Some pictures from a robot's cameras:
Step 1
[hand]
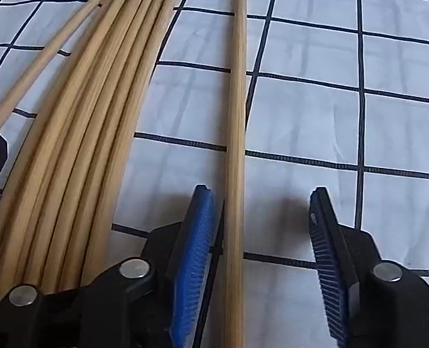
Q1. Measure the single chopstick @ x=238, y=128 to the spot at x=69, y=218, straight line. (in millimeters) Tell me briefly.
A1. approx 73 mm

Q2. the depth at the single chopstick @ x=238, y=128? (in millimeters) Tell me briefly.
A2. Its depth is about 142 mm.

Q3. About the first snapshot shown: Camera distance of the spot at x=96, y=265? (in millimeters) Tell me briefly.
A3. The spot at x=96, y=265 sits about 123 mm away.

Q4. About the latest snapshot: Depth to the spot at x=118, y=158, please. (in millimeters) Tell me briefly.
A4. It's roughly 139 mm from the lens.

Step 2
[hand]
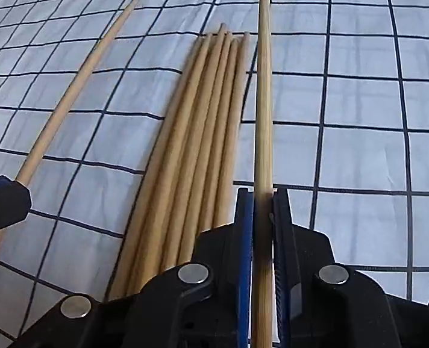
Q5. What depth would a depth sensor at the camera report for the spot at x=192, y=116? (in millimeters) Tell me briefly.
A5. 213 mm or so.

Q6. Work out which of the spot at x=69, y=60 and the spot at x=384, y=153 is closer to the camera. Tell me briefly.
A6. It looks like the spot at x=384, y=153 is nearer.

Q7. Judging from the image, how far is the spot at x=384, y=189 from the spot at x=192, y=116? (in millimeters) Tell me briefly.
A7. Approximately 114 mm.

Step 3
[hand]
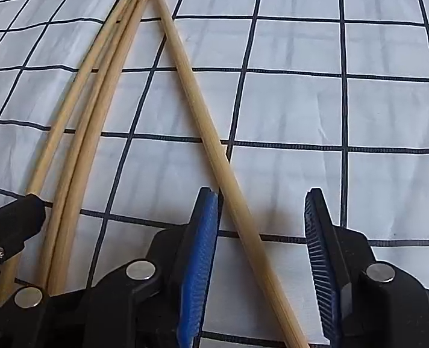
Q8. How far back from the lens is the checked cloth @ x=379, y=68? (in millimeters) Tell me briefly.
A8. It's about 156 mm away.

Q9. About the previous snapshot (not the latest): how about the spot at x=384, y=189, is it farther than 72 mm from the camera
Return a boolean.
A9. true

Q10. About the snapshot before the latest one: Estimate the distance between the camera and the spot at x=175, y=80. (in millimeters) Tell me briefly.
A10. The depth is 241 mm.

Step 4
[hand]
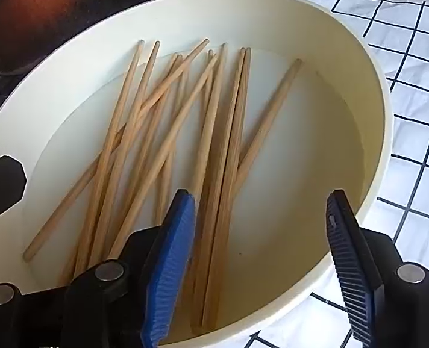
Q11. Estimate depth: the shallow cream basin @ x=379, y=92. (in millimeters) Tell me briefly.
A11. I'd estimate 182 mm.

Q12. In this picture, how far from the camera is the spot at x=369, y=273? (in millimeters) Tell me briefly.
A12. Somewhere near 75 mm.

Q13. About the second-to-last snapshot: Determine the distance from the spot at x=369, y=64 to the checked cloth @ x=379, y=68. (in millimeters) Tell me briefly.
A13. Roughly 5 mm.

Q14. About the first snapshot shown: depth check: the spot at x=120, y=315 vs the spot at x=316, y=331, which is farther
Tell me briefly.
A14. The spot at x=316, y=331, I'd say.

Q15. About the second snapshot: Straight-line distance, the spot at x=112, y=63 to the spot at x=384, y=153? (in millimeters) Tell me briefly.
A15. roughly 204 mm

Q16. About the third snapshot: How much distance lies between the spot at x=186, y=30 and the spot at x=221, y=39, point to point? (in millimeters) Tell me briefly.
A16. roughly 22 mm

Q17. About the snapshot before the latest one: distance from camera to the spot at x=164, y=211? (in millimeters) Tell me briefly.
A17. It's about 148 mm away.

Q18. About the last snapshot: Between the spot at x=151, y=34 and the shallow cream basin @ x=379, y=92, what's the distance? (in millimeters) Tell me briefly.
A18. It's about 225 mm.

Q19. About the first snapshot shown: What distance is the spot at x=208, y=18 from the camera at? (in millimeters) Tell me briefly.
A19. Somewhere near 176 mm.

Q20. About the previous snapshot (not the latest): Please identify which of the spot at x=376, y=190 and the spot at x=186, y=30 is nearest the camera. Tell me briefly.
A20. That's the spot at x=376, y=190.

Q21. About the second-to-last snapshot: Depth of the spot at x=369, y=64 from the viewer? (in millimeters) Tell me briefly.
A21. 158 mm or so.

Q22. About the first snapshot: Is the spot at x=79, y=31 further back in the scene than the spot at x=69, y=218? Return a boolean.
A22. true

